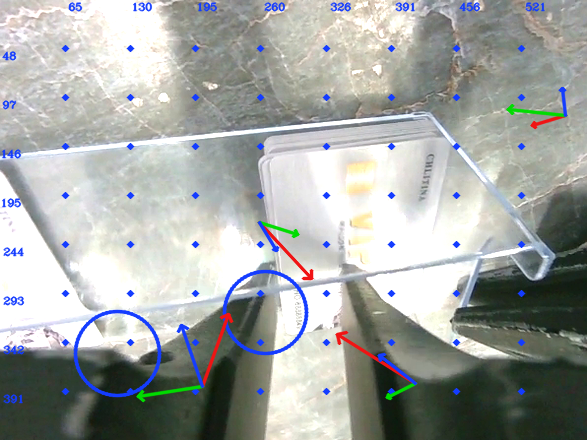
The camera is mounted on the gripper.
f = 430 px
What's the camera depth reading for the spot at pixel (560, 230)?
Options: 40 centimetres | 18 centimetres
18 centimetres
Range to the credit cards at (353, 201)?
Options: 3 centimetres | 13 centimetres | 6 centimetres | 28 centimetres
13 centimetres
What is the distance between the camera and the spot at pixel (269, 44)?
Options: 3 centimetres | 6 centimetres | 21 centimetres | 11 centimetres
11 centimetres
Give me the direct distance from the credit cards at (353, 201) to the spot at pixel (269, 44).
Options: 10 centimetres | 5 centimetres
5 centimetres
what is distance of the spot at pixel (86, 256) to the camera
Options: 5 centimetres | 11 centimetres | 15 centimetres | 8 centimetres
15 centimetres
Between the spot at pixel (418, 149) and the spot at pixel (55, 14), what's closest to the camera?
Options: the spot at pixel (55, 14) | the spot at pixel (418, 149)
the spot at pixel (55, 14)
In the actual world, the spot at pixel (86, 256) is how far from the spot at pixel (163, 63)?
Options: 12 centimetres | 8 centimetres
8 centimetres
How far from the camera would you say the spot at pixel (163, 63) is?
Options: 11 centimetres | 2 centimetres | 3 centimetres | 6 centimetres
11 centimetres
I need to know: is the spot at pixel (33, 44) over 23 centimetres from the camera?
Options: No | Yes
No
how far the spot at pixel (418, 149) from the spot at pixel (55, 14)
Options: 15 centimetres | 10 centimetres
10 centimetres
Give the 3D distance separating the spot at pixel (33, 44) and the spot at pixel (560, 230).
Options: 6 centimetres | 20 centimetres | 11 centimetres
20 centimetres
